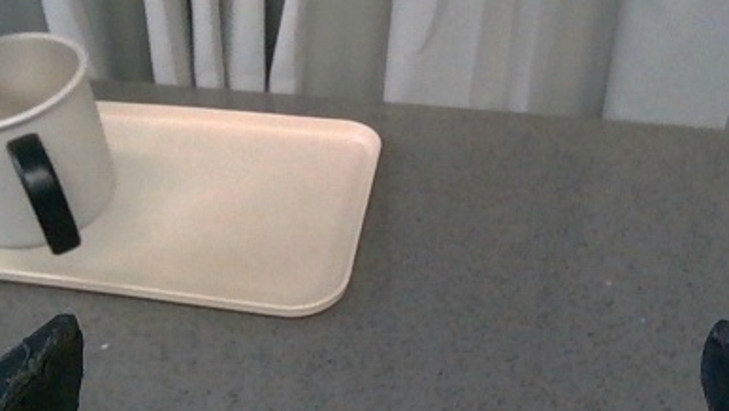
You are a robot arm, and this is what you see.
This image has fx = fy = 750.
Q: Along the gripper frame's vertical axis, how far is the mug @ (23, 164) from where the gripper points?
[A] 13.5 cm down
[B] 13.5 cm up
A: A
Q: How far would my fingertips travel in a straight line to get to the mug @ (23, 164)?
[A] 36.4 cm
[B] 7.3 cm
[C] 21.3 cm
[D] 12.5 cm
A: A
